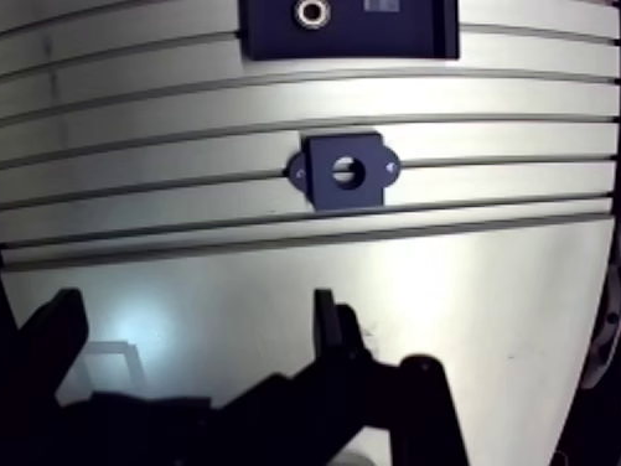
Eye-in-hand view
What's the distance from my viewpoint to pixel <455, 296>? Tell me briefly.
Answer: The image puts pixel <455, 296> at a depth of 55.7 cm.
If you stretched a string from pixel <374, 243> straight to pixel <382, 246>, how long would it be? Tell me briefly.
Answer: The Euclidean distance from pixel <374, 243> to pixel <382, 246> measures 0.9 cm.
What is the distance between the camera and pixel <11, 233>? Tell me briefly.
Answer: The depth of pixel <11, 233> is 49.3 cm.
